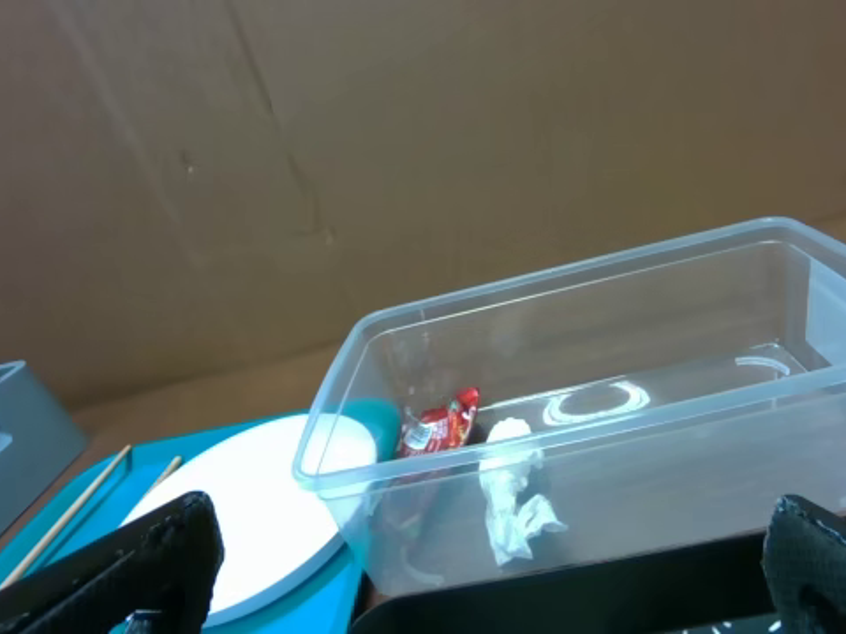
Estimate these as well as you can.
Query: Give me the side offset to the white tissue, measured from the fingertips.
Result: 1.3 cm right
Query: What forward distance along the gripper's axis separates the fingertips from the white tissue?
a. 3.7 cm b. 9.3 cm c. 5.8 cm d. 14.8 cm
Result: d. 14.8 cm
